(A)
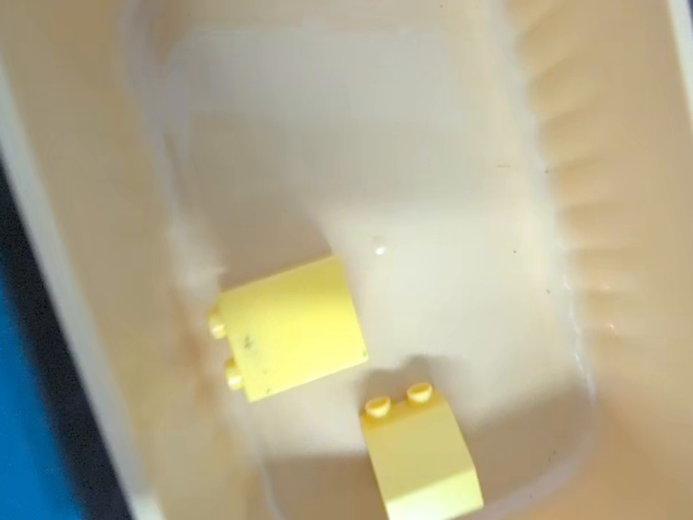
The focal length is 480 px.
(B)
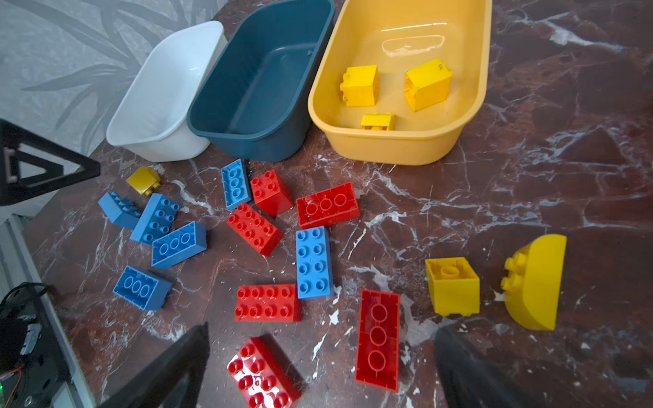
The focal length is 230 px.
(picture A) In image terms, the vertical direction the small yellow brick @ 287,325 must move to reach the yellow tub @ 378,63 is up.
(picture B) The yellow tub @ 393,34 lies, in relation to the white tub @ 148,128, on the right side of it in the image.
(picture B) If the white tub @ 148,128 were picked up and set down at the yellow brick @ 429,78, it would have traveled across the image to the right.
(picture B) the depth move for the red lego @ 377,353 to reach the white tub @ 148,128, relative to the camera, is farther
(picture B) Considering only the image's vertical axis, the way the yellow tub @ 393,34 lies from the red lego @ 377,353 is up.
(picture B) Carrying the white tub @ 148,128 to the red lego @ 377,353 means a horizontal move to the right in the frame.
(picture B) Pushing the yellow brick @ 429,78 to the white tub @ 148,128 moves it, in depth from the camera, farther
